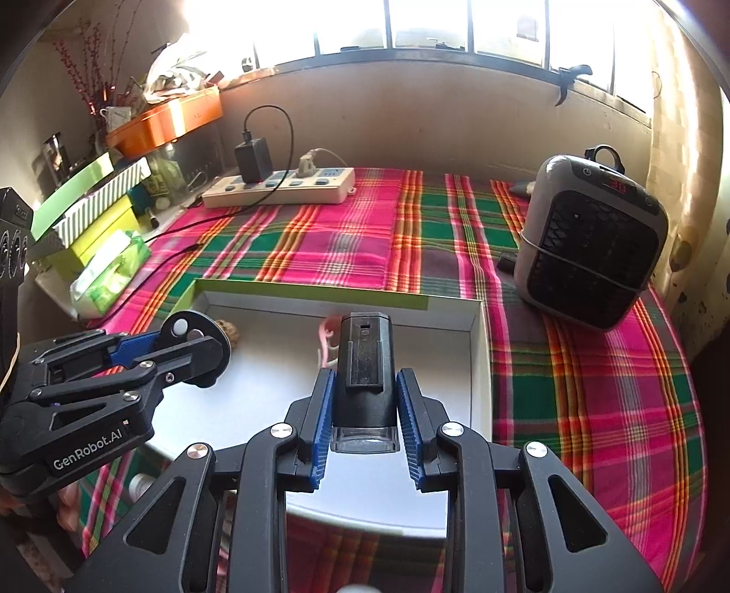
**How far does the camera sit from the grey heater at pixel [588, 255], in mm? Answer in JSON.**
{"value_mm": 151}

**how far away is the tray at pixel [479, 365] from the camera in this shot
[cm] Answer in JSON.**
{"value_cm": 16}

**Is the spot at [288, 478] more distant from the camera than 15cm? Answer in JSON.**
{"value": false}

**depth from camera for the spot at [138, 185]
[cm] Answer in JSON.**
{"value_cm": 43}

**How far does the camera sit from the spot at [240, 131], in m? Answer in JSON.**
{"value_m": 0.49}

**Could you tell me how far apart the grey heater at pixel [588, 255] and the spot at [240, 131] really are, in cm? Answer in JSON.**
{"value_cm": 65}

